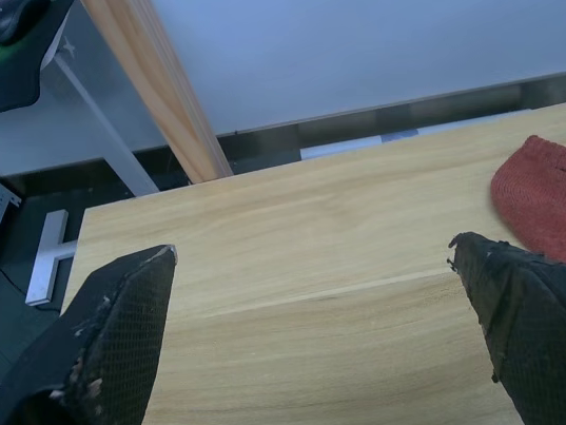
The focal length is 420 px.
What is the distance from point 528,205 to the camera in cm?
22.3

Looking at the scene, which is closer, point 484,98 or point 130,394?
point 130,394

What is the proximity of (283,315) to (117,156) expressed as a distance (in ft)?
2.456

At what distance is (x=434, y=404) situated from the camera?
0.185 metres

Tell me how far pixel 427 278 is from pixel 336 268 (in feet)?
0.164

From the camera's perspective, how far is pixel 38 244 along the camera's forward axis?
124.8 centimetres

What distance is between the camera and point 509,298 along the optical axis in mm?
80

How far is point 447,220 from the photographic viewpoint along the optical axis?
23.9 centimetres

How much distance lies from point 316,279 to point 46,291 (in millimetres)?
1126

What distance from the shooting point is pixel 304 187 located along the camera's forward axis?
28.2cm

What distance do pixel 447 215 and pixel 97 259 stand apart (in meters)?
0.233

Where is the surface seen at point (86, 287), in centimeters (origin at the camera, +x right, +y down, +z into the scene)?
(-3.6, 1.4, 7.6)

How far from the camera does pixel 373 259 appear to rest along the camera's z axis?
236mm

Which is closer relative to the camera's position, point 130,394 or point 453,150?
point 130,394

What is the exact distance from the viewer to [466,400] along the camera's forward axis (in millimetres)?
182

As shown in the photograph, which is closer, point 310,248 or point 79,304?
point 79,304

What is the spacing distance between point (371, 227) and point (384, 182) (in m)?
0.035

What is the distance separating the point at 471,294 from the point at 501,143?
0.200 metres

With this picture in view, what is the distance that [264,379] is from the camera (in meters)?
0.212

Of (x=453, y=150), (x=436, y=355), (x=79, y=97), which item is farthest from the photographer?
(x=79, y=97)

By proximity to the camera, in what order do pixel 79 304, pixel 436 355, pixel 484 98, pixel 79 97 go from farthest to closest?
pixel 484 98
pixel 79 97
pixel 436 355
pixel 79 304

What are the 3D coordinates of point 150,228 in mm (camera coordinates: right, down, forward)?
(-94, 11, 296)

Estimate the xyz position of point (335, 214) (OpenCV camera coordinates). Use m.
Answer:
(0.033, 0.001, 0.262)
